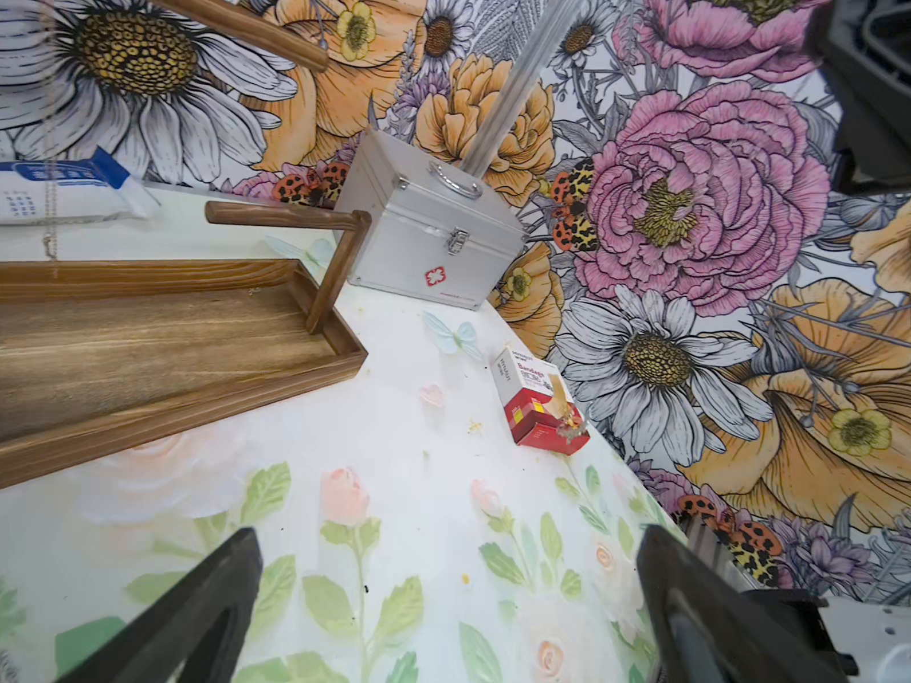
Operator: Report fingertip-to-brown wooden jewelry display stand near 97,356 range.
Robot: 35.0 cm
